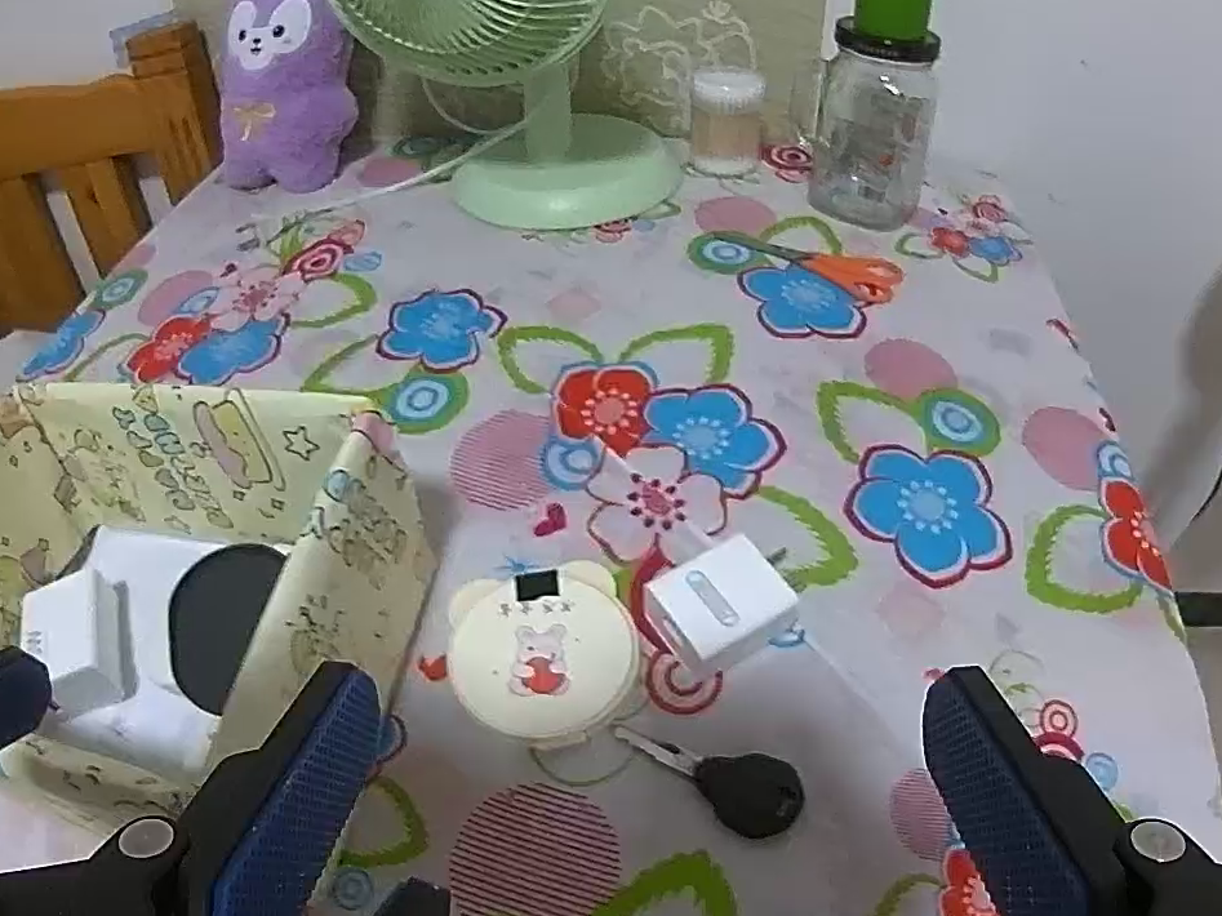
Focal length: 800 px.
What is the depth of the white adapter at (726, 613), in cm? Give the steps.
Physical size ≈ 4.3 cm
Opposite edges: (689, 560), (753, 652)
Apparent size = √((753 − 689)² + (652 − 560)²) = 112 px
Depth = focal length × physical size / apparent size = 800 × 4.3 / 112 = 30.7 cm
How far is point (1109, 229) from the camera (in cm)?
64.6
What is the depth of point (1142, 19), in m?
0.498
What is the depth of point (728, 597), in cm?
29.3
